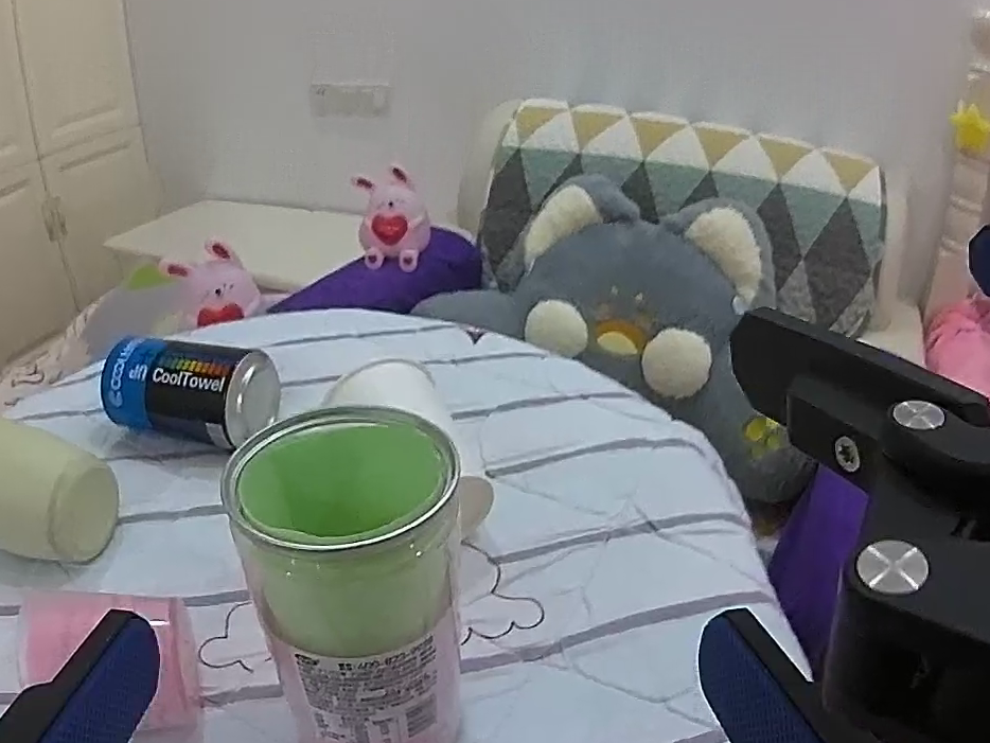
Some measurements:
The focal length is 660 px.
### Going by the picture, should the pale green cup be shifted right or left to make it more off-centre?
Left

### Between saying the pale green cup is on the photo's right and saying it is on the photo's left, which is the mistake, the first or the second?
The first

